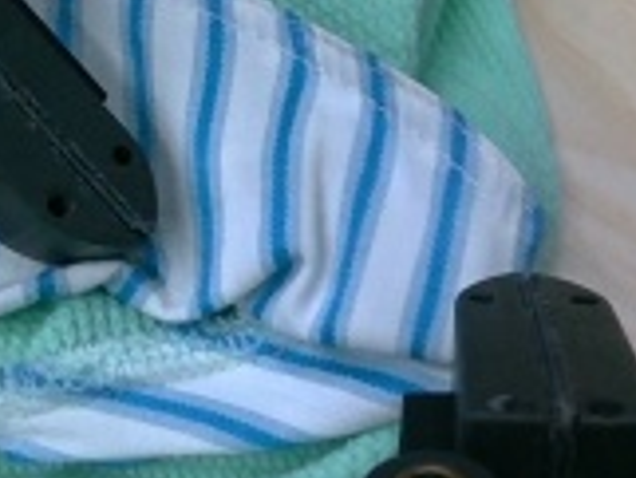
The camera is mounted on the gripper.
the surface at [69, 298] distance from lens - 13.6 cm
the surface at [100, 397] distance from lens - 13.0 cm
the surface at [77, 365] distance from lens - 13.3 cm
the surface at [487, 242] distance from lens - 11.7 cm
